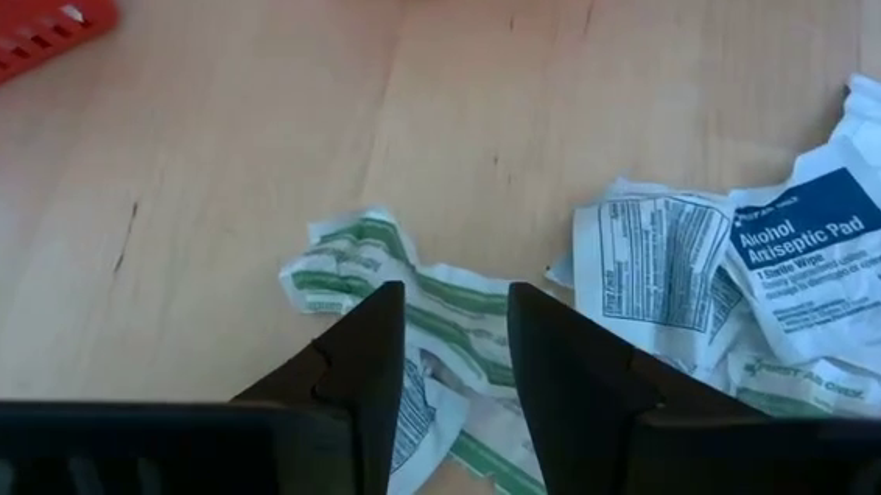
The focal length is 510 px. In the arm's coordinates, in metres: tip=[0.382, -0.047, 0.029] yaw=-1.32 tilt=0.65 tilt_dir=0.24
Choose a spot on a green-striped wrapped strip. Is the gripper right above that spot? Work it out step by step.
Green-striped wrapped strip: pixel (441, 316)
Spot straight below the gripper: (431, 321)
Gap right in the picture ≈ 0.002 m
Gap up in the picture ≈ 0.001 m
Picture right, in the arm's axes = (cos(yaw), sin(yaw)) = (cos(-1.32), sin(-1.32)) = (0.248, -0.969)
Picture up, in the arm's axes = (-sin(yaw), cos(yaw)) = (0.969, 0.248)
Move = gap right × picture right + gap up × picture up = 0.002 × (0.248, -0.969) + 0.001 × (0.969, 0.248) = (0.001, -0.002) m
Target = tip + move = (0.382, -0.047) + (0.001, -0.002) = (0.383, -0.049) m
Distance to move = √(0.001² + (-0.002)²) = 0.002 m
Lined up (within 0.02 m)? 0.002 < 0.02, so yes
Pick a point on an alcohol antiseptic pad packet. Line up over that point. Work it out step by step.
Alcohol antiseptic pad packet: pixel (814, 252)
Spot straight below the gripper: (431, 321)
Gap right in the picture ≈ 0.103 m
Gap up in the picture ≈ 0.016 m
Picture right, in the arm's axes = (cos(yaw), sin(yaw)) = (cos(-1.32), sin(-1.32)) = (0.248, -0.969)
Picture up, in the arm's axes = (-sin(yaw), cos(yaw)) = (0.969, 0.248)
Move = gap right × picture right + gap up × picture up = 0.103 × (0.248, -0.969) + 0.016 × (0.969, 0.248) = (0.041, -0.096) m
Target = tip + move = (0.382, -0.047) + (0.041, -0.096) = (0.423, -0.143) m
Distance to move = √(0.041² + (-0.096)²) = 0.104 m
Already lined up (within 0.02 m)? 0.104 ≥ 0.02, so no
